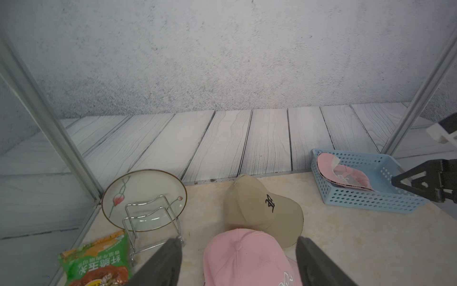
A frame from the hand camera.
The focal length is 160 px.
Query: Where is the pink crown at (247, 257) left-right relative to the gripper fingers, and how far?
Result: right: 2.5 cm
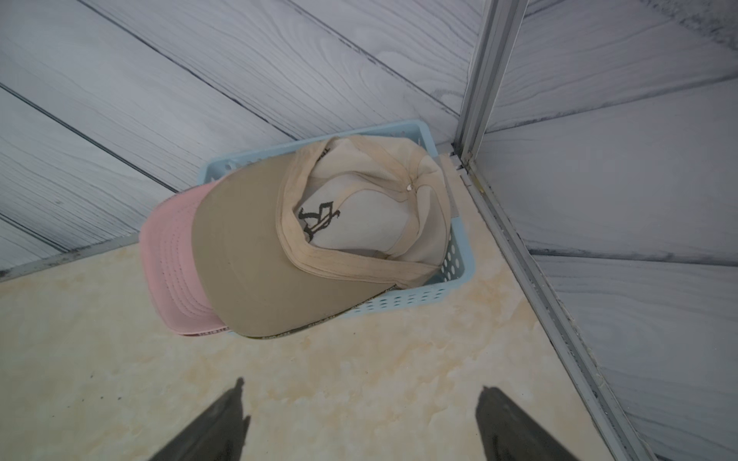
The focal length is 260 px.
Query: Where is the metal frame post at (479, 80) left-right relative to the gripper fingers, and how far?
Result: right: 14.4 cm
